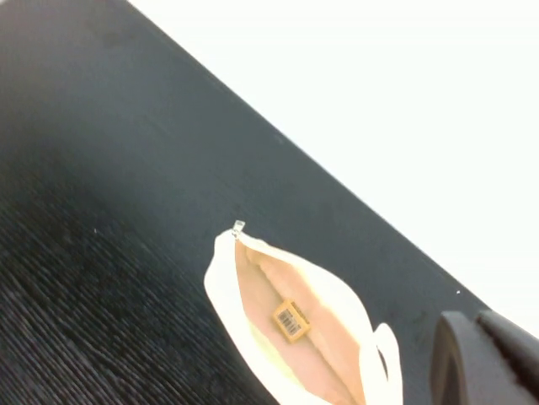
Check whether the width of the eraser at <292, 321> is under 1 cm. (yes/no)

No.

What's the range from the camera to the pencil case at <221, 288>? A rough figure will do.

About 19 in.

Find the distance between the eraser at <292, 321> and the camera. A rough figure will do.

About 18 in.

